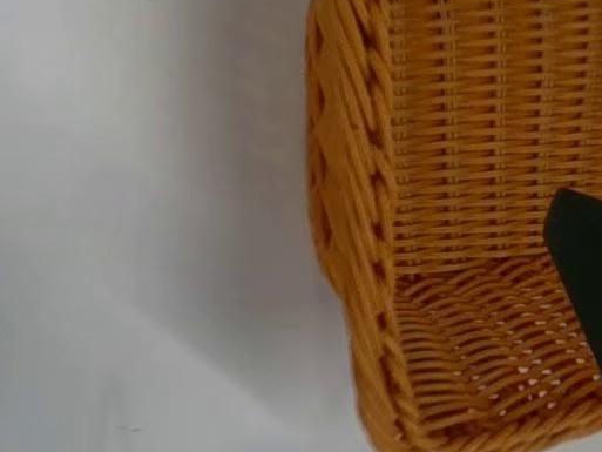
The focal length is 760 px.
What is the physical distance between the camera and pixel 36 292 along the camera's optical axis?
259 mm

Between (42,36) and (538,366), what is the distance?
201mm

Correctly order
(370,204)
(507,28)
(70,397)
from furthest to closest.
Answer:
(507,28)
(70,397)
(370,204)

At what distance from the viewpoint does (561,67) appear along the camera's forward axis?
12.42 inches

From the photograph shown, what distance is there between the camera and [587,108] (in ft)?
1.06

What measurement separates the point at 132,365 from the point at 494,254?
0.15 m

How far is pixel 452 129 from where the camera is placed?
30.1 centimetres

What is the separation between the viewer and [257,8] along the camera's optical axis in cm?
27.8

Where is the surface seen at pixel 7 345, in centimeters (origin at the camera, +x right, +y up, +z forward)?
(-10.4, -4.3, 25.7)

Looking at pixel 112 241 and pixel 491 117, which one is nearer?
pixel 112 241

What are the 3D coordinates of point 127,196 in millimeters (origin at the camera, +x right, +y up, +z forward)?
(-63, 10, 268)

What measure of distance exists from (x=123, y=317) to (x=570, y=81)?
0.20m

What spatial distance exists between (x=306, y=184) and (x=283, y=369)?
0.250ft

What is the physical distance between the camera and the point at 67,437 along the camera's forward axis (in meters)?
0.27

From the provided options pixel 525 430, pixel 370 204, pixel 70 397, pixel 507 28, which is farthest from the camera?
pixel 507 28

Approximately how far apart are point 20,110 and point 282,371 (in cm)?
14.6

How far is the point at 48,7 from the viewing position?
0.24 m

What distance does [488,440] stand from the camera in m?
0.24

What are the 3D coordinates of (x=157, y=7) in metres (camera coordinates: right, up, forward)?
(-0.050, 0.076, 0.261)

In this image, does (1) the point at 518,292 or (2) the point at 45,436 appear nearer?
(2) the point at 45,436

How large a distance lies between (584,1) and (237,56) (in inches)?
5.58

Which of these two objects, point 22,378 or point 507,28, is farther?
point 507,28

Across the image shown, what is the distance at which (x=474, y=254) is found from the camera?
314mm
